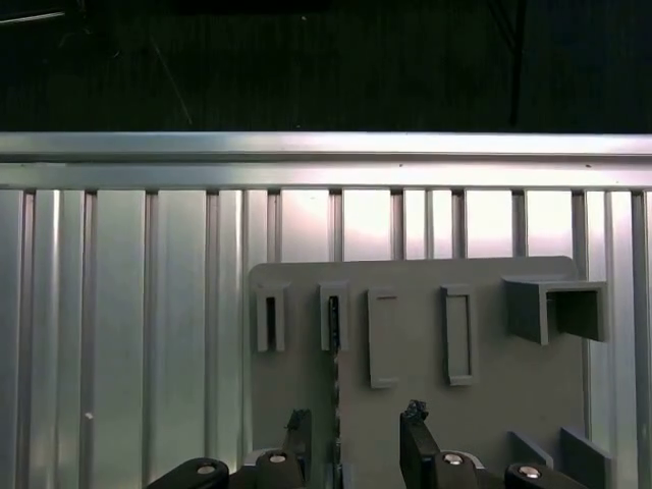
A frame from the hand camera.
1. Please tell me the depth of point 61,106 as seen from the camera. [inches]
The depth is 40.8 inches.
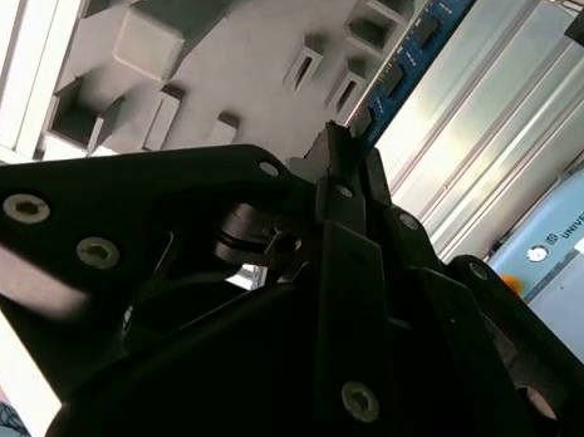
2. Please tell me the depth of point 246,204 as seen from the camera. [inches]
The depth is 4.4 inches.
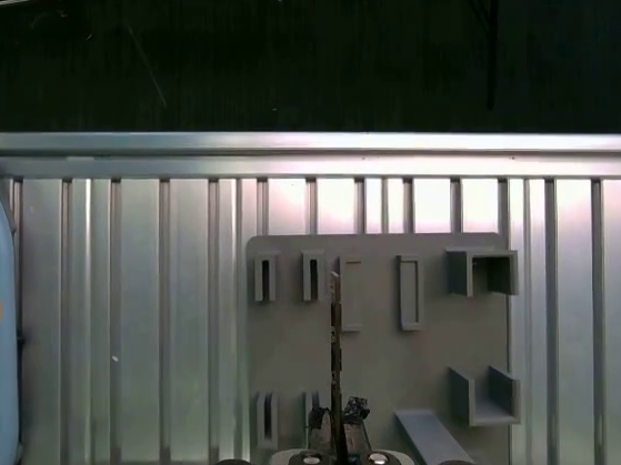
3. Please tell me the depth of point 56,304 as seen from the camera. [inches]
The depth is 13.6 inches.
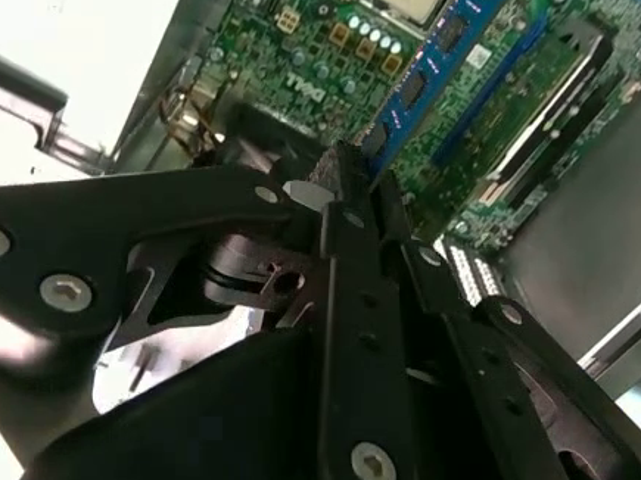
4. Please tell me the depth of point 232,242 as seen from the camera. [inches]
The depth is 4.3 inches.
